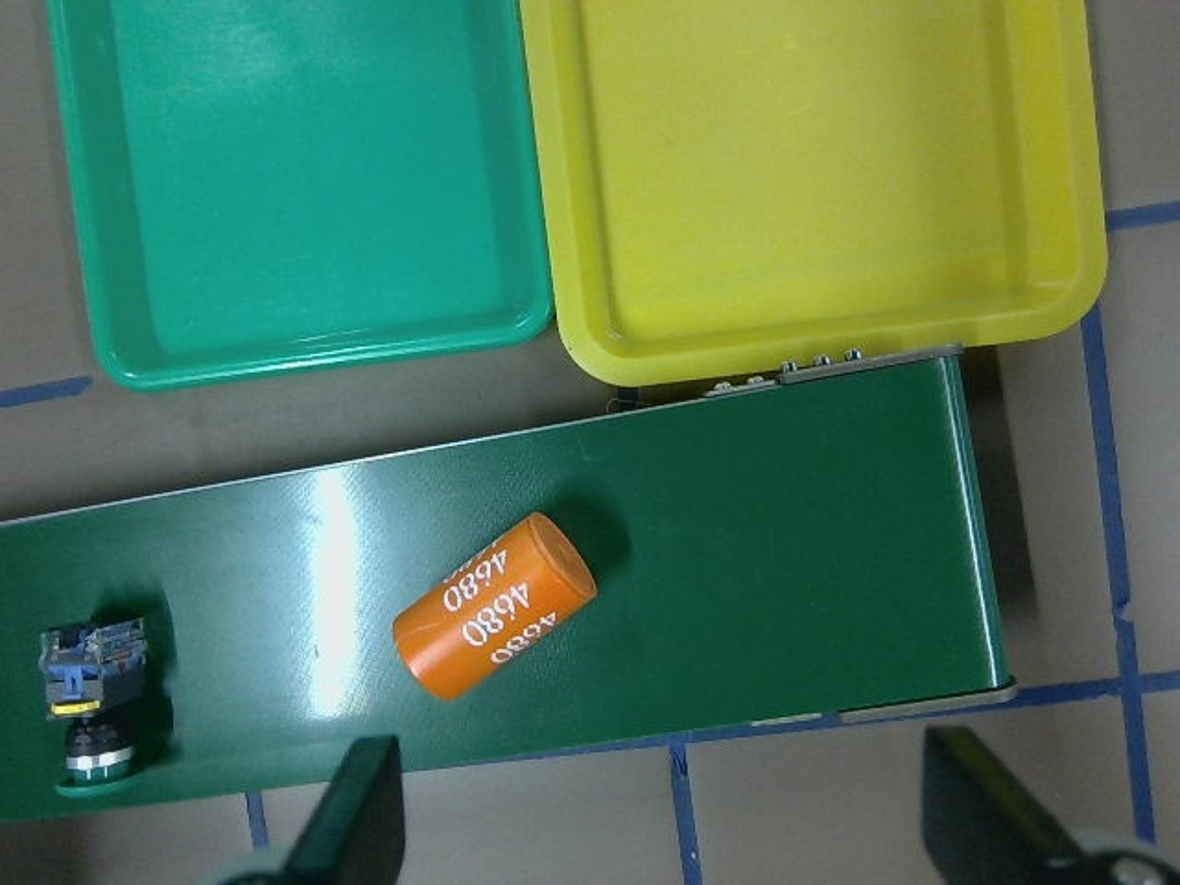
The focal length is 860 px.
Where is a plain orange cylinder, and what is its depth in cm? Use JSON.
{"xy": [526, 581], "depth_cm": 36.3}
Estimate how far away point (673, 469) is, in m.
0.390
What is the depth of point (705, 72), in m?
0.444
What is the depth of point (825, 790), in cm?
46.3
